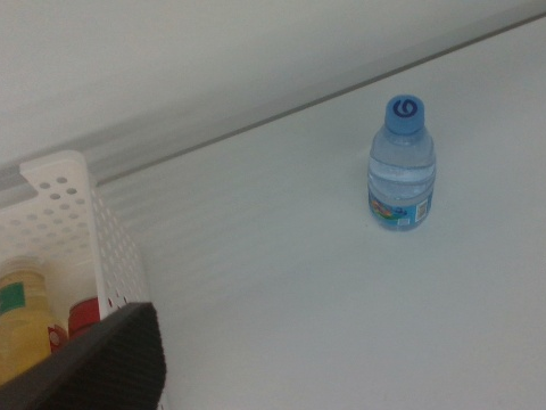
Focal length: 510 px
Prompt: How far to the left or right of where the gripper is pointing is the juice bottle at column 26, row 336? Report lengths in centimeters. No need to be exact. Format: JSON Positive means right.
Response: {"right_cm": -28}

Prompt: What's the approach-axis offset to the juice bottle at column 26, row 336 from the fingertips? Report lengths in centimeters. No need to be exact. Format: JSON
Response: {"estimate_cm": 28}

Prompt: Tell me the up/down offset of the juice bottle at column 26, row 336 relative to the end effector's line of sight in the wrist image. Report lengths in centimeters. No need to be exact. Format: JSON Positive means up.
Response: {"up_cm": -20}

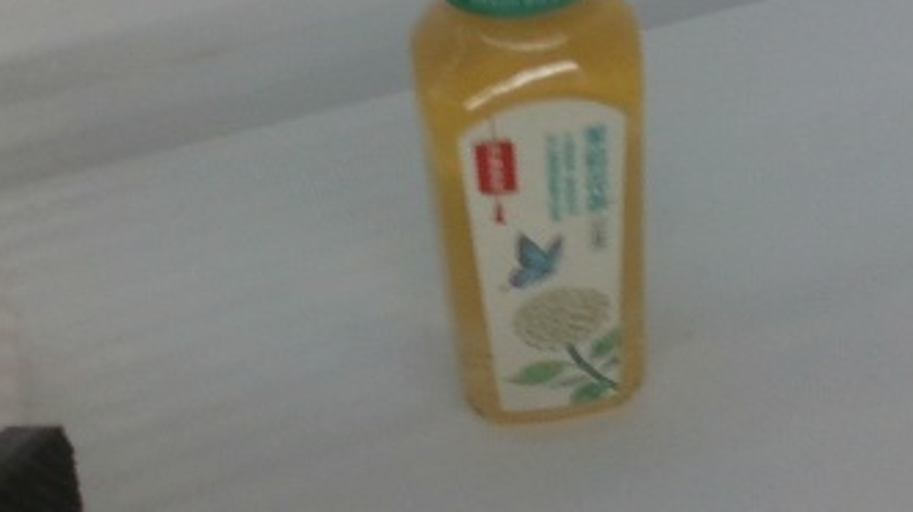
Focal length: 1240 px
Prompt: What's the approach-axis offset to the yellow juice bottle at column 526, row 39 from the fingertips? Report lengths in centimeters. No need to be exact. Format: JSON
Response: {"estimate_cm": 20}

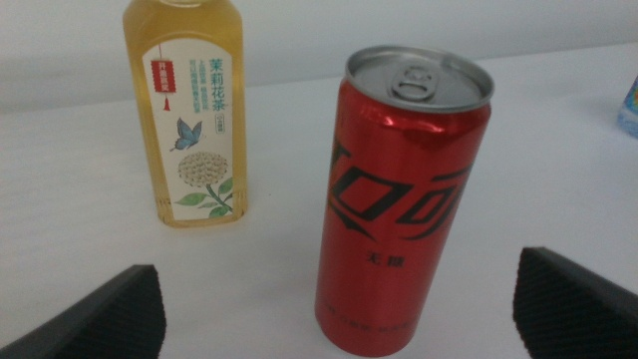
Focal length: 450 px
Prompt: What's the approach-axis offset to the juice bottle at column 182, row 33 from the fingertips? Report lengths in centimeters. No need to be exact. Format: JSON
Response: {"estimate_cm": 13}

